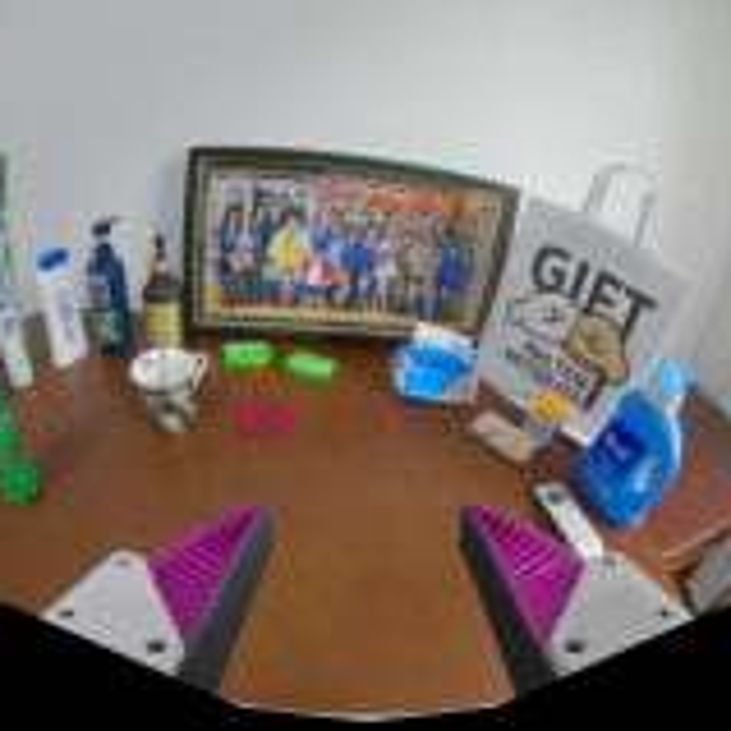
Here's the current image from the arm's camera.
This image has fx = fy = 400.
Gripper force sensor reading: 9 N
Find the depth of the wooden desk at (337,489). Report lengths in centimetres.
49.3cm.
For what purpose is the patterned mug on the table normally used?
It is normally used for holding and drinking beverages.
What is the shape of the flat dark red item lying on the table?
Round, like a disc
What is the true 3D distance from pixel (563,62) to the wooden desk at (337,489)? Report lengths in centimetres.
92.3cm.
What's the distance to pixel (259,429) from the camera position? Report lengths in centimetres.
55.7cm.
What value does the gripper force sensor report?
9 N
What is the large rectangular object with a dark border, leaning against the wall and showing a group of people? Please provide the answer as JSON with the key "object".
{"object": "framed group photograph"}
